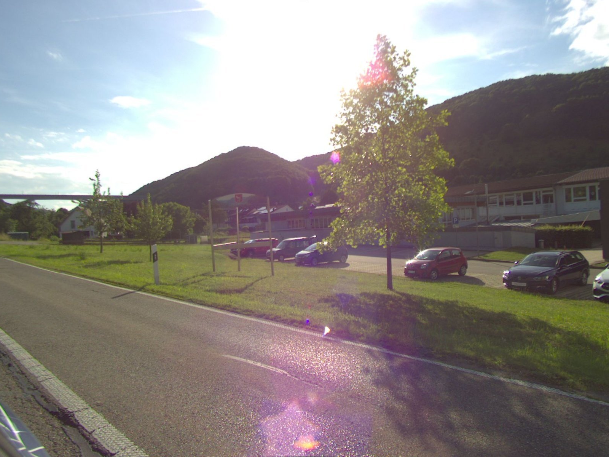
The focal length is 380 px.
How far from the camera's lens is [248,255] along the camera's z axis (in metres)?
35.3

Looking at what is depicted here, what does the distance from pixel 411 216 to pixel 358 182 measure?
1850 millimetres

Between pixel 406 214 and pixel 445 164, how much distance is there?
2259 millimetres

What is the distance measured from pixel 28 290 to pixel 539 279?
653 inches

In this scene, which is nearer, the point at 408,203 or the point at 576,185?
the point at 408,203

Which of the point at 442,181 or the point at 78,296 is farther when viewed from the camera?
the point at 442,181

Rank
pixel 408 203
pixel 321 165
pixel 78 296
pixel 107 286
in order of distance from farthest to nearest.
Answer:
pixel 321 165 > pixel 408 203 > pixel 107 286 > pixel 78 296

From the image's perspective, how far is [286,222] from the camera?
192 ft

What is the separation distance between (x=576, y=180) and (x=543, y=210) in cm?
483

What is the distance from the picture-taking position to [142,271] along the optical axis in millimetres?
16860

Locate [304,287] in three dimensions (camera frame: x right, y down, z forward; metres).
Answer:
(0.00, 1.73, 11.46)

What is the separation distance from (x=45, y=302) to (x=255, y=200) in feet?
32.8

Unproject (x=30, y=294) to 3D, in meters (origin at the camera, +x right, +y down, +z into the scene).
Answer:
(-6.51, 1.52, 9.08)

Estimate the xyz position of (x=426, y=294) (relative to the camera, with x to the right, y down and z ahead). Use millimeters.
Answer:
(3735, 1948, 11600)

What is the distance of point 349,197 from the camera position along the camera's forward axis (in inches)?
450

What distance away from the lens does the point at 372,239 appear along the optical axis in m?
13.0

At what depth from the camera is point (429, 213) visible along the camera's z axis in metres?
11.6

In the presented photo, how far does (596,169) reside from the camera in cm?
4658

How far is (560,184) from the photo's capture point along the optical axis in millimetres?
42548

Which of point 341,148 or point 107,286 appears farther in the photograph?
point 341,148

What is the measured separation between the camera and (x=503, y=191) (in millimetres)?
47873

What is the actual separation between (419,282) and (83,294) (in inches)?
528

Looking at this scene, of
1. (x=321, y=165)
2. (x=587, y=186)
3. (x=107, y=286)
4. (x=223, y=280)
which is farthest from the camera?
(x=587, y=186)
